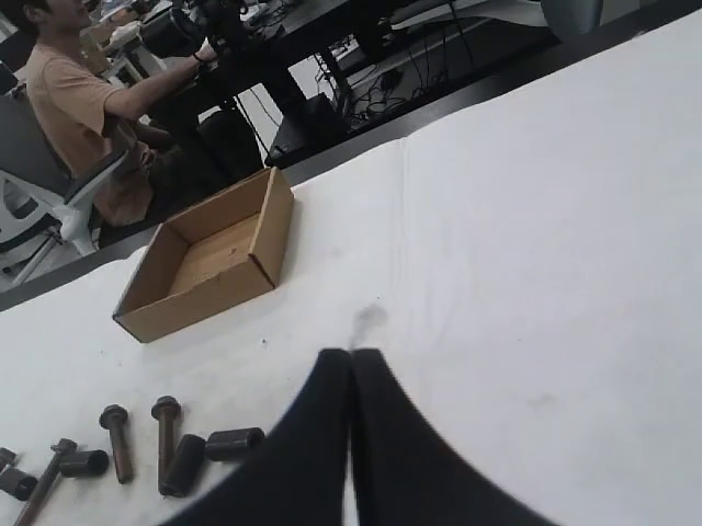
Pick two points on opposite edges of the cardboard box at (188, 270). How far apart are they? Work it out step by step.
Real span ≈ 17.7 cm
Edge pixels: (116, 307), (290, 218)
Span in pixels = √((290 − 116)² + (307 − 218)²) = 195 px
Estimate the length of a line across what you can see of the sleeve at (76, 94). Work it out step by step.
Real span ≈ 13.9 cm
Edge pixels: (66, 113), (89, 72)
Span in pixels = √((89 − 66)² + (113 − 72)²) = 47 px
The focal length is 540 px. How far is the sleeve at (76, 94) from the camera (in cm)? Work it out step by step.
Depth = focal length × real span ÷ span in pixels = 540 × 13.9 ÷ 47 = 159.7 cm
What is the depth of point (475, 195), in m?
0.42
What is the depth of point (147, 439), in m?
0.39
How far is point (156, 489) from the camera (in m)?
0.35
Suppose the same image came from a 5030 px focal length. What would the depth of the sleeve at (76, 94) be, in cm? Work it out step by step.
Depth = focal length × real span ÷ span in pixels = 5030 × 13.9 ÷ 47 = 1487.6 cm
